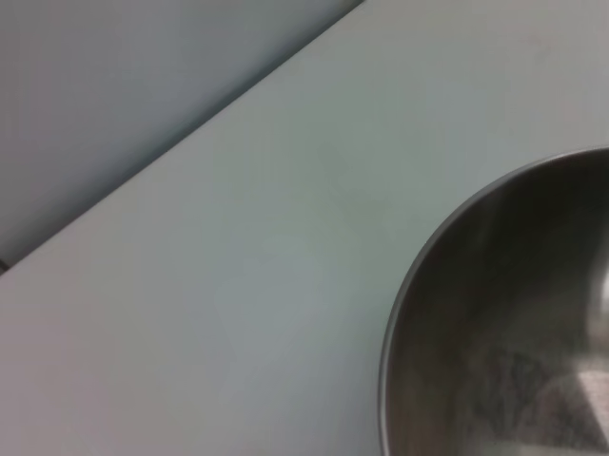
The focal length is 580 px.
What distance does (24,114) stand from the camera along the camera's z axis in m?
0.295

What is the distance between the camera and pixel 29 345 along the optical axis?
31.8 centimetres

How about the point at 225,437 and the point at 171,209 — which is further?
the point at 171,209

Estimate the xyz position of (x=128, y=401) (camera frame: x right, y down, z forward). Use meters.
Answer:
(-0.086, 0.087, 0.298)

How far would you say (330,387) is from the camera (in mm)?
292

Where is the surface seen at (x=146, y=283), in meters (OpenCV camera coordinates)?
(-0.086, 0.030, 0.330)

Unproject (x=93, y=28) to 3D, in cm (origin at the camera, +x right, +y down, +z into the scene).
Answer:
(-10.2, -10.1, 29.3)

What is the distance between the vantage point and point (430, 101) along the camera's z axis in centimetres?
37.7

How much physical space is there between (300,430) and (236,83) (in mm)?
235

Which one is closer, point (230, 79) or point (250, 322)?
point (250, 322)

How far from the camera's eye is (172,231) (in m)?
0.345

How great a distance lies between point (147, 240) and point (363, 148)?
0.144m

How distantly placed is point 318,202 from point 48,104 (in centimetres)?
15.6

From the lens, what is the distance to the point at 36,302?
330 mm

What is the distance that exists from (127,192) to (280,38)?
0.151 m

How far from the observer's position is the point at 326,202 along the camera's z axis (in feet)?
1.136

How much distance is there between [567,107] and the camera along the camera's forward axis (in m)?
0.365

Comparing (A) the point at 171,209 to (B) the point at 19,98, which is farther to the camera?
(A) the point at 171,209

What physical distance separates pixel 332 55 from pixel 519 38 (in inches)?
4.97

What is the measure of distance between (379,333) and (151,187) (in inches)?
6.53

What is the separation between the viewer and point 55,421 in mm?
296
